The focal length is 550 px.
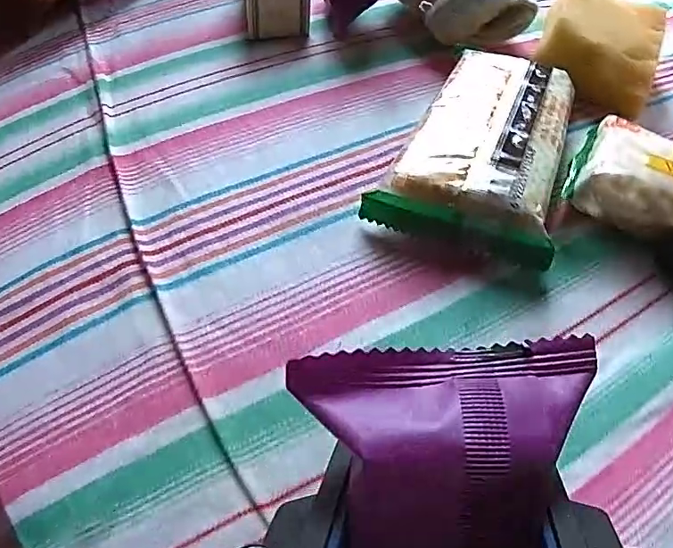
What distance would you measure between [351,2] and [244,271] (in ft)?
0.56

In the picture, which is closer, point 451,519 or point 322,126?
point 451,519

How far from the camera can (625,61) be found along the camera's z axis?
8.27 inches

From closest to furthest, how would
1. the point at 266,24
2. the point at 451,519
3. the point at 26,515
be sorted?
the point at 451,519, the point at 26,515, the point at 266,24

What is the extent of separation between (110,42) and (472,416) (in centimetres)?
27.8

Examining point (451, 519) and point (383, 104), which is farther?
point (383, 104)

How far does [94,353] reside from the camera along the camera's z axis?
0.16 meters

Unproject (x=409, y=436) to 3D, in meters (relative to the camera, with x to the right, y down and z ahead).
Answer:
(0.012, 0.027, 0.088)

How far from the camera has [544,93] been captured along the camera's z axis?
0.20 meters

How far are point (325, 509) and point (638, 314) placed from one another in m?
0.12

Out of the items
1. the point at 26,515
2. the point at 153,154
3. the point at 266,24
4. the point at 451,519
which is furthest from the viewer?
the point at 266,24

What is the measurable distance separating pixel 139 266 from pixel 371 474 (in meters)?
0.12

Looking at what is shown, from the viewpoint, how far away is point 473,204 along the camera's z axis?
0.17 meters

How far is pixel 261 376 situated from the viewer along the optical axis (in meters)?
0.15

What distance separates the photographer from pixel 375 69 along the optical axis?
0.24 meters

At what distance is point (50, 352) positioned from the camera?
0.512 feet

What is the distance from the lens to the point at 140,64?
0.816 feet

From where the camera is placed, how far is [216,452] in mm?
137

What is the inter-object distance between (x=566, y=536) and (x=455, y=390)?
0.106 feet

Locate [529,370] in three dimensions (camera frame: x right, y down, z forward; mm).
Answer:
(34, 17, 93)

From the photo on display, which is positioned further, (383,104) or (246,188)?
(383,104)

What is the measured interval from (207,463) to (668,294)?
0.508 ft

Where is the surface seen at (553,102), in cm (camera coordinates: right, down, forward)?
(8.4, -7.0, 20.0)
